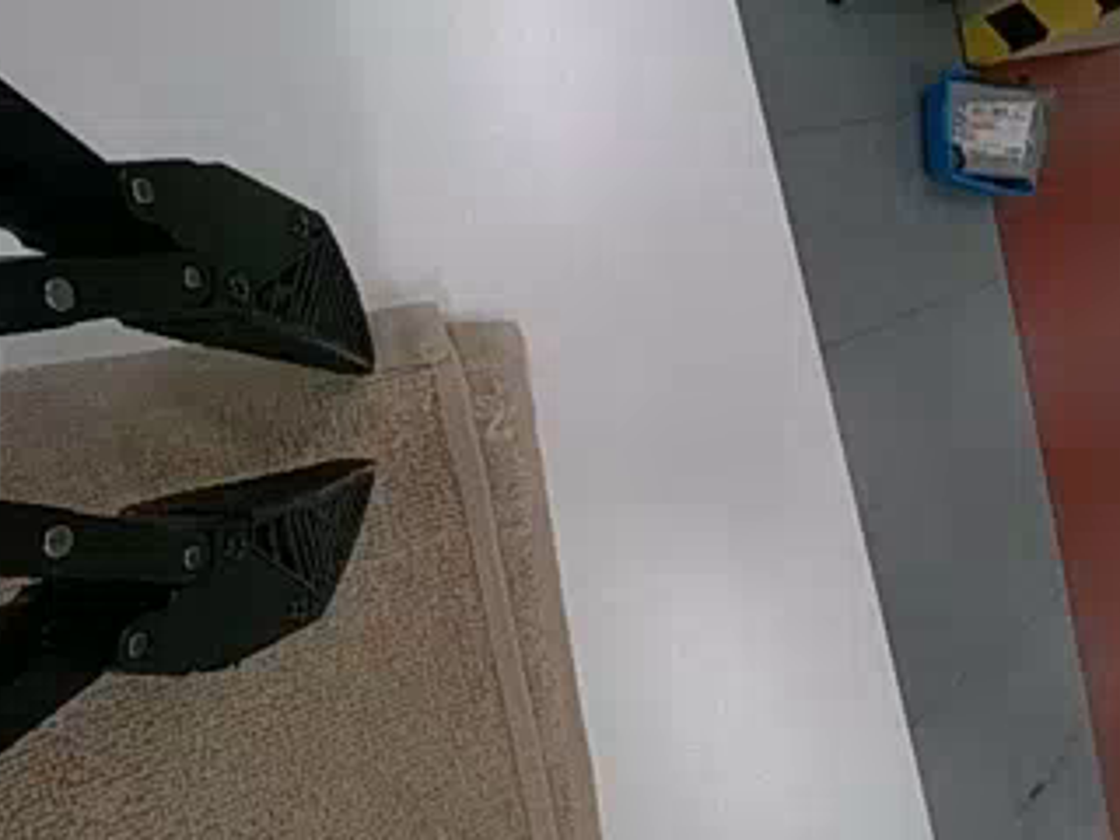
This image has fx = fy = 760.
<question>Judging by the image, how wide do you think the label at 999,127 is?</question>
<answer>15.8 centimeters</answer>
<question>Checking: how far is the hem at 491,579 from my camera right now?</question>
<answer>23.9 centimeters</answer>
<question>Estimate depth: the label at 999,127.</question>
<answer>159.3 centimeters</answer>
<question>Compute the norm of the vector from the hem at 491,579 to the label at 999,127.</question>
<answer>171.8 centimeters</answer>
